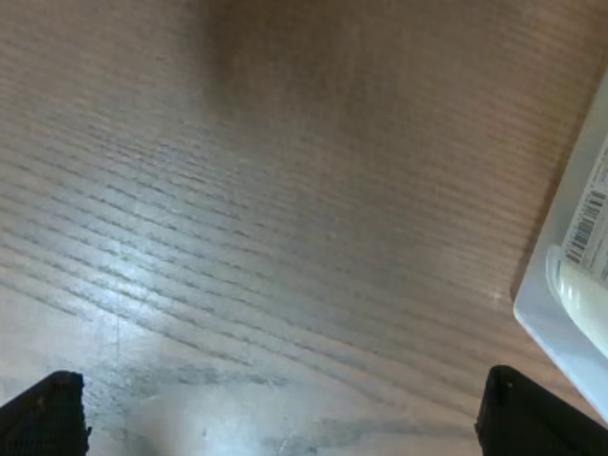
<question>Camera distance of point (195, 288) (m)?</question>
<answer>0.227</answer>
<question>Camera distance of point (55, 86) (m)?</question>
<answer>0.199</answer>
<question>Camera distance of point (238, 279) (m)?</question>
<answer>0.228</answer>
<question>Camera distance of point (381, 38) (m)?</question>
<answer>0.209</answer>
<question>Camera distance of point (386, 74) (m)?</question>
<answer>0.213</answer>
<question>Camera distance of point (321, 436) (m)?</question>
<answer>0.253</answer>
